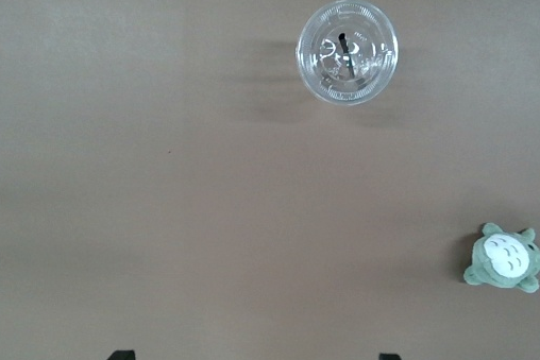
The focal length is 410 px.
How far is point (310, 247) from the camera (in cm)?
60.3
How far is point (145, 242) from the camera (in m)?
0.60
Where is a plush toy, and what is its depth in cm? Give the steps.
Pixel: (509, 260)
Opposite edges: (504, 287), (511, 233)
Size in the image = sqrt((511 - 504)**2 + (287 - 233)**2) = 54 px
Actual size ~ 7.3 cm
Depth = focal length * actual size / size in the image = 410 * 7.3 / 54 = 55.4 cm
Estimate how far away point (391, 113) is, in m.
0.55
